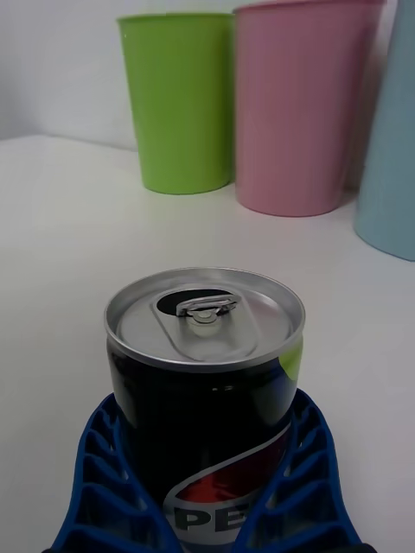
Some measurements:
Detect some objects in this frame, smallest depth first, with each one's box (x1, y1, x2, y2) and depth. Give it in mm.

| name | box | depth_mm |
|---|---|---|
| pink plastic cup | [235, 0, 384, 216] | 340 |
| light blue plastic cup | [355, 0, 415, 261] | 343 |
| green plastic cup | [118, 13, 233, 194] | 418 |

